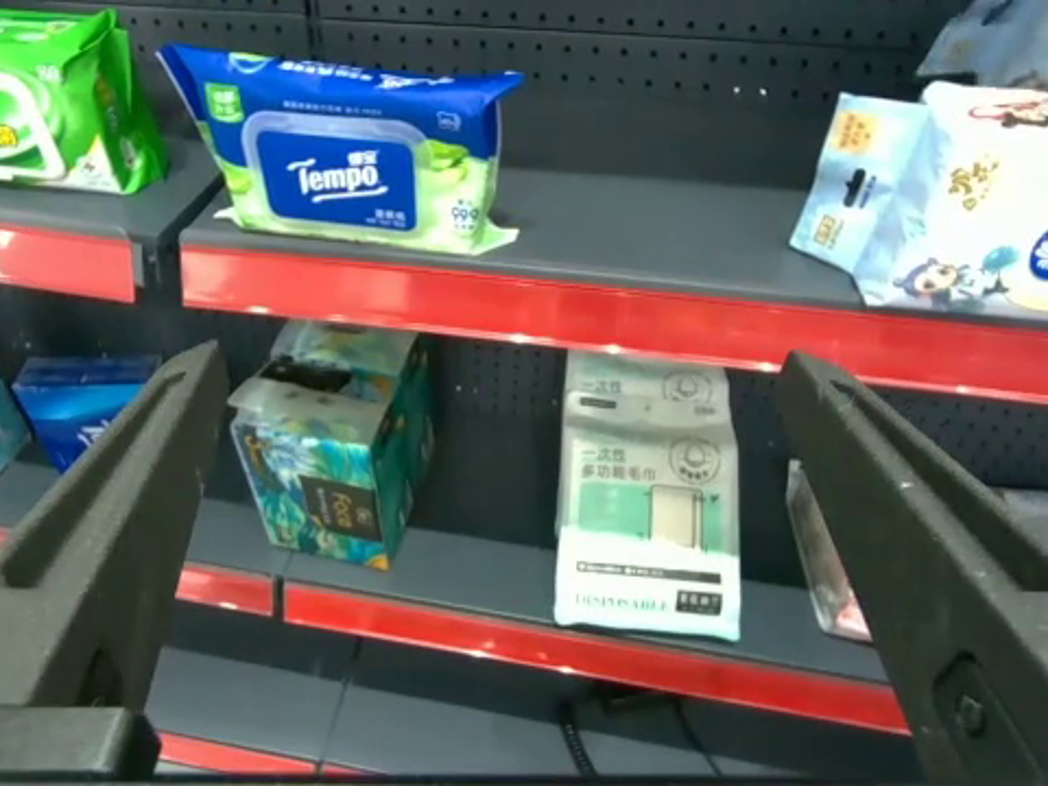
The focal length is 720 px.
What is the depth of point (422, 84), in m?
0.385
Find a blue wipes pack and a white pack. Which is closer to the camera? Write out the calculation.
Blue wipes pack: at (354, 149), depth ≈ 40.1 cm
White pack: at (651, 490), depth ≈ 68.5 cm
Compare the depths: 40.1 < 68.5
Closer to the camera: blue wipes pack
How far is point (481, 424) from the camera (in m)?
0.849
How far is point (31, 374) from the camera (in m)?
0.722
